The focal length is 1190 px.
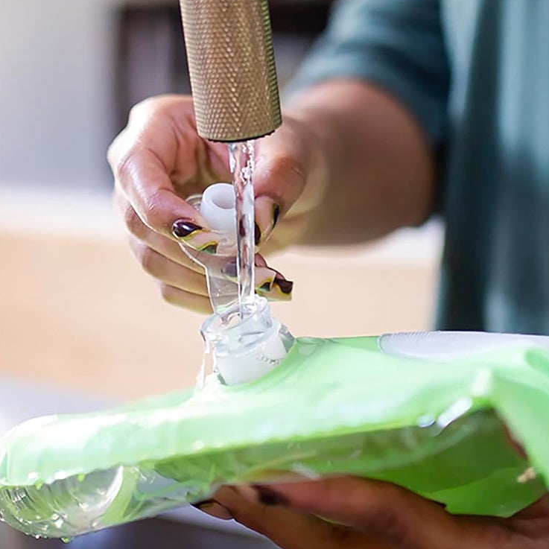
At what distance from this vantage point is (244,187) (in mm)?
349

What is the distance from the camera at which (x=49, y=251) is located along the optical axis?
5.98 ft

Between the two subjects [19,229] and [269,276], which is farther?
[19,229]

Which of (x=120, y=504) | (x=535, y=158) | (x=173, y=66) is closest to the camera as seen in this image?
(x=120, y=504)

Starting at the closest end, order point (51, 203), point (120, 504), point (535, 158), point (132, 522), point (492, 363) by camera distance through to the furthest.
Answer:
point (492, 363) → point (120, 504) → point (132, 522) → point (535, 158) → point (51, 203)

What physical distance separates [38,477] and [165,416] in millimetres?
43

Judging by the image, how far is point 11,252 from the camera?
1.86 meters

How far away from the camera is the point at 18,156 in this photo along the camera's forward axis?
90.0 inches

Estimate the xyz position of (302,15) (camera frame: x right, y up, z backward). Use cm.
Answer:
(5, 44, -201)

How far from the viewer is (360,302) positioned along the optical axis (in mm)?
1569

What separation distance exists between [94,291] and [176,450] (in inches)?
60.4

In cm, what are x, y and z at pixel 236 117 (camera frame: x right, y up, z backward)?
(-1, 4, -27)

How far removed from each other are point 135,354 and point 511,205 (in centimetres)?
114

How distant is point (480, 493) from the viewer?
0.33 meters

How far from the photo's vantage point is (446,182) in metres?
0.78

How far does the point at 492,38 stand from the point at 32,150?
5.71 ft

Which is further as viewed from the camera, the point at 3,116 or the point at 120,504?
the point at 3,116

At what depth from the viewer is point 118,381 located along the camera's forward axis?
180 centimetres

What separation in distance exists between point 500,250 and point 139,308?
1086 millimetres

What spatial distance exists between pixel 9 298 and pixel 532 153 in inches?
52.7

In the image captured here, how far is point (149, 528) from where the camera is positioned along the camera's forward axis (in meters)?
0.51

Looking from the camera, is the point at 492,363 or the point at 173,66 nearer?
the point at 492,363

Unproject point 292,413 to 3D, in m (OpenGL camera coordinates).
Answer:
(0.00, -0.03, -0.27)
